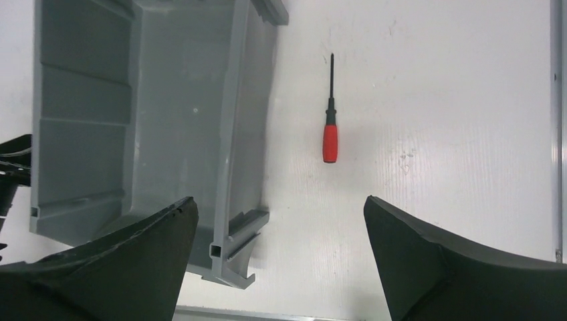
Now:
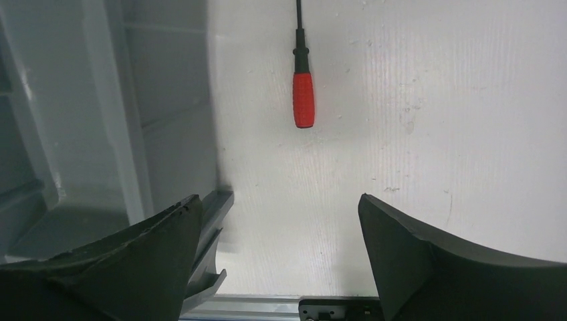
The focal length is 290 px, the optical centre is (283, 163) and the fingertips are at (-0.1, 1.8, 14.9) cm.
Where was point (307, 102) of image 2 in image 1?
[333, 145]
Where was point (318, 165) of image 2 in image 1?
[337, 194]
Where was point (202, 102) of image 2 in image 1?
[260, 138]
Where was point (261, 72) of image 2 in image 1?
[302, 124]
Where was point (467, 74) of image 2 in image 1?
[445, 134]
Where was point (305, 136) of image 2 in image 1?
[329, 170]
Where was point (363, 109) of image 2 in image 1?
[372, 154]
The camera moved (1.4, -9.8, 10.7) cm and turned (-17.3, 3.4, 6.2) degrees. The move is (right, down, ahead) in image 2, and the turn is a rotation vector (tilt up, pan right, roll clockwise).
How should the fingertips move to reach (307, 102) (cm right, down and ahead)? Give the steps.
Same point in image 1: (333, 145)
Lens distortion: small
Without the rotation = (333, 145) rotated by (17.3, -3.4, -6.2) degrees = (311, 48)
Disparity in y = 48 - 102 = -54 px
Pixels from centre = 48 - 163 = -115 px
Depth = (focal length * move down - pixels from centre * move ahead) / disparity = (290 * (-9.8) - (-115) * 10.7) / (-54) = (-2842 - (-1230.5)) / (-54) = -1611.5 / (-54) = 29.8 cm
Right of the camera = (x - centre x) * depth / focal length = (307 - 283) * 29.8 / 290 = 2.5 cm
Down from the camera = (y - centre y) * depth / focal length = (102 - 163) * 29.8 / 290 = -6.3 cm
Offset = (right, down, depth) - fingertips = (2.5, -6.3, 29.8) - (-0.1, 1.8, 14.9) = (2.6, -8.1, 14.9) cm
Between the fingers? no
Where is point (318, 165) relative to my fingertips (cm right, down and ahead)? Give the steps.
Same point in image 1: (337, 194)
Lens distortion: small
Without the rotation = (337, 194) rotated by (17.3, -3.4, -6.2) degrees = (318, 101)
Disparity in y = 101 - 165 = -64 px
Pixels from centre = 101 - 163 = -62 px
Depth = (focal length * move down - pixels from centre * move ahead) / disparity = (290 * (-9.8) - (-62) * 10.7) / (-64) = (-2842 - (-663.4)) / (-64) = -2178.6 / (-64) = 34.0 cm
Right of the camera = (x - centre x) * depth / focal length = (318 - 283) * 34.0 / 290 = 4.1 cm
Down from the camera = (y - centre y) * depth / focal length = (165 - 163) * 34.0 / 290 = 0.2 cm
Offset = (right, down, depth) - fingertips = (4.1, 0.2, 34.0) - (-0.1, 1.8, 14.9) = (4.2, -1.6, 19.1) cm
Between the fingers? no
